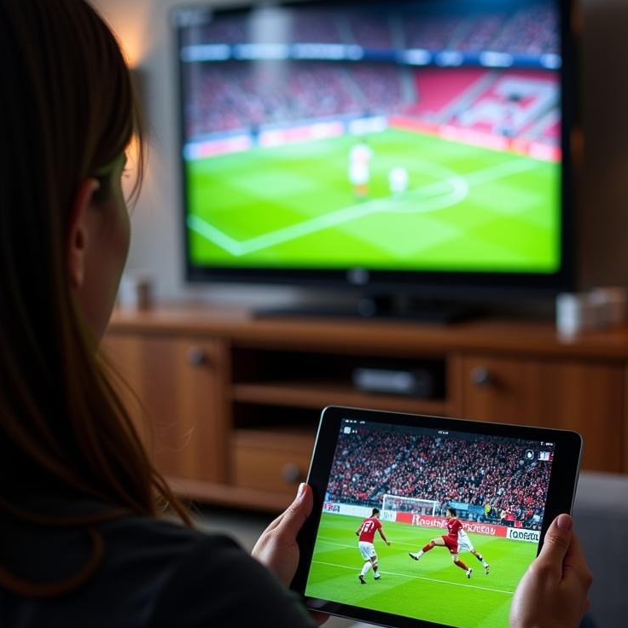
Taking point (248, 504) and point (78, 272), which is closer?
point (78, 272)

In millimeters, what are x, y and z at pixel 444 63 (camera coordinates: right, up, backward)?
(414, 791, -3305)

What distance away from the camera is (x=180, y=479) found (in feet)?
12.1

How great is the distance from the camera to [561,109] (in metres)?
3.10

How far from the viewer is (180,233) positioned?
13.1 feet

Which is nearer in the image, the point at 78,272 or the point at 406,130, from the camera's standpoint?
the point at 78,272

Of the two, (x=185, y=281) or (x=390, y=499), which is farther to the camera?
(x=185, y=281)

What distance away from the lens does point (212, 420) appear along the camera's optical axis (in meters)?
3.57

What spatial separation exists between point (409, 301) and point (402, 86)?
0.72 m

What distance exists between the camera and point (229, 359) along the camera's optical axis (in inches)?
139

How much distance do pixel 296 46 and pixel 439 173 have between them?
0.69 meters

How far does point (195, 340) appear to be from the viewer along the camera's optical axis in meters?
3.57

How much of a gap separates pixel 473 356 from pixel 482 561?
7.01ft

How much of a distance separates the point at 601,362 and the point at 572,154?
652 mm

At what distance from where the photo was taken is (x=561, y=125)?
10.2 ft

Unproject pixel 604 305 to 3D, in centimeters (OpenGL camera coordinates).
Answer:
(87, 2, -311)

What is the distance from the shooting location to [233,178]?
3764 millimetres

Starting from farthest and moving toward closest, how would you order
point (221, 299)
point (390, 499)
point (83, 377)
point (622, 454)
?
point (221, 299) > point (622, 454) > point (390, 499) > point (83, 377)

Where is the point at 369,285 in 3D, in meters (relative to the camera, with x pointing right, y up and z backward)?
(0.19, 0.10, -3.53)

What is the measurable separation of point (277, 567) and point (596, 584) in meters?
0.90

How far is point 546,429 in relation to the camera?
0.97m

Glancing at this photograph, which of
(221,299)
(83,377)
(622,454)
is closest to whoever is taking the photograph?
(83,377)

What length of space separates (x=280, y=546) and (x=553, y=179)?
2.36m
